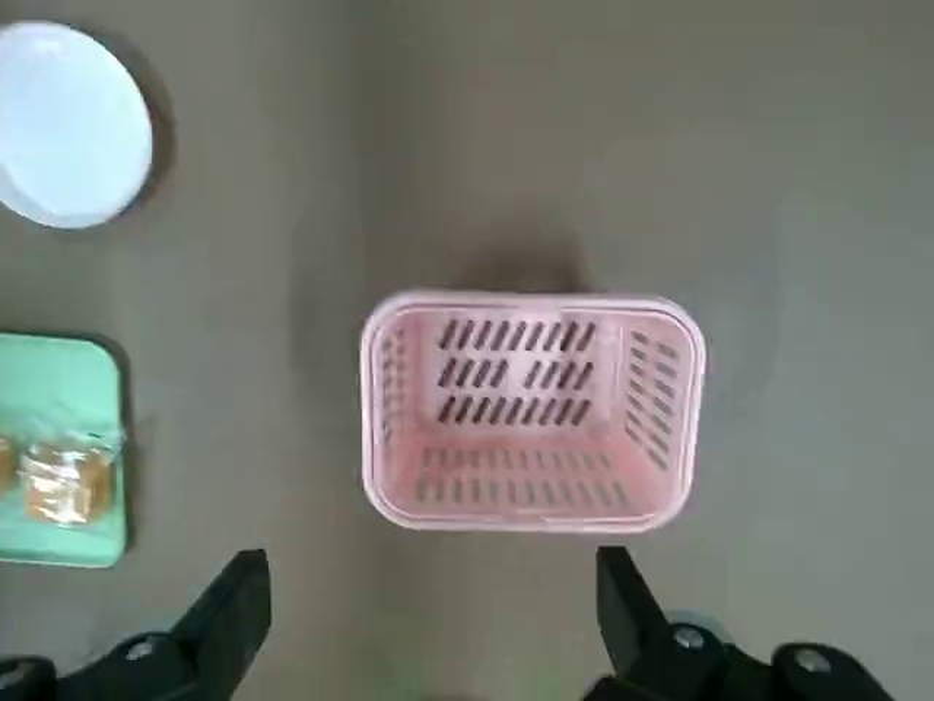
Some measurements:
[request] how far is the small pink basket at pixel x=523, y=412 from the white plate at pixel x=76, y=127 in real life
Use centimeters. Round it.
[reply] 53 centimeters
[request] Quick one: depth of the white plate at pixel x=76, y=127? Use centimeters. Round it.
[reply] 55 centimeters
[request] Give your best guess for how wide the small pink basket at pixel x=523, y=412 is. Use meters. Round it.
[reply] 0.27 meters
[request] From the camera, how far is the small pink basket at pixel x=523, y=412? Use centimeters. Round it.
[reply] 62 centimeters
